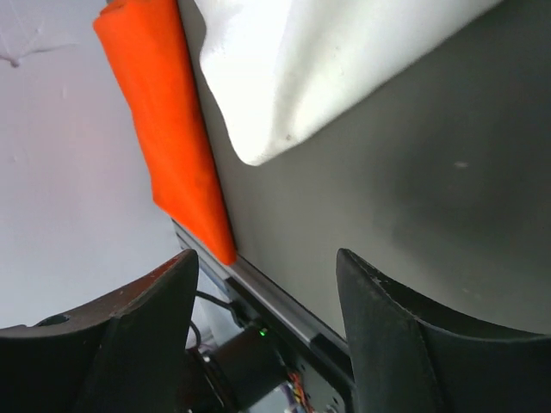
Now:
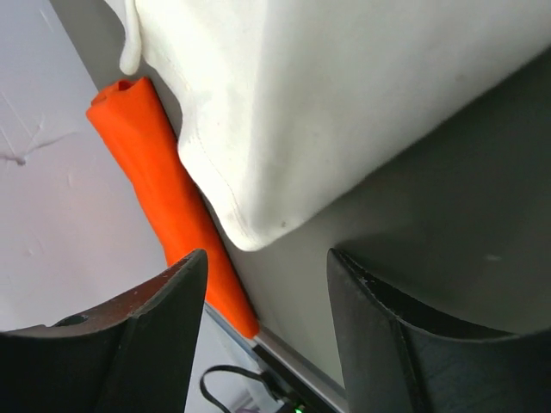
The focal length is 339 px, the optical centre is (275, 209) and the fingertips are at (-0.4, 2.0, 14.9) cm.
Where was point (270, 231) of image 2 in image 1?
[276, 144]
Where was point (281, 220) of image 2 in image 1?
[287, 134]
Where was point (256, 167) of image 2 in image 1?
[280, 74]
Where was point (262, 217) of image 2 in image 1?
[273, 127]
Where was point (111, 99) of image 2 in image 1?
[127, 8]
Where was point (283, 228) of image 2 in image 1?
[288, 141]
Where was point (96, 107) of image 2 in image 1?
[106, 16]
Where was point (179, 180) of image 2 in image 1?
[186, 97]
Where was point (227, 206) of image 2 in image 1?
[241, 113]
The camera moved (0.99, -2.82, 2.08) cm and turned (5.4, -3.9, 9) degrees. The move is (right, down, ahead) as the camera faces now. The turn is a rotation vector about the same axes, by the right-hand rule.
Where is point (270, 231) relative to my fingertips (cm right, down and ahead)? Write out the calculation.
Same point in image 1: (276, 144)
Lens distortion: small
Corrected for the turn = (276, 144) rotated by (-5.4, 3.9, -9) degrees = (291, 175)
Parallax in y = 175 - 231 = -56 px
Pixels from centre = 175 - 209 = -34 px
Depth = (focal length * move down - pixels from centre * move ahead) / parallax = (339 * (-2.82) - (-34) * 2.08) / (-56) = (-955.98 - (-70.72)) / (-56) = -885.26 / (-56) = 15.8 cm
Right of the camera = (x - centre x) * depth / focal length = (270 - 275) * 15.8 / 339 = -0.2 cm
Down from the camera = (y - centre y) * depth / focal length = (231 - 209) * 15.8 / 339 = 1.0 cm
Offset = (right, down, depth) - fingertips = (-0.2, 1.0, 15.8) - (-0.4, 2.0, 14.9) = (0.2, -1.0, 0.9) cm
If I closed now, would that point be between the fingertips? maybe
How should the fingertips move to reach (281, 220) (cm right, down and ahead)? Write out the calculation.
Same point in image 1: (287, 134)
Lens distortion: small
Corrected for the turn = (287, 134) rotated by (-5.4, 3.9, -9) degrees = (300, 164)
Parallax in y = 164 - 220 = -56 px
Pixels from centre = 164 - 209 = -45 px
Depth = (focal length * move down - pixels from centre * move ahead) / parallax = (339 * (-2.82) - (-45) * 2.08) / (-56) = (-955.98 - (-93.6)) / (-56) = -862.38 / (-56) = 15.4 cm
Right of the camera = (x - centre x) * depth / focal length = (281 - 275) * 15.4 / 339 = 0.3 cm
Down from the camera = (y - centre y) * depth / focal length = (220 - 209) * 15.4 / 339 = 0.5 cm
Offset = (right, down, depth) - fingertips = (0.3, 0.5, 15.4) - (-0.4, 2.0, 14.9) = (0.7, -1.5, 0.5) cm
If I closed now, would that point be between the fingertips? maybe
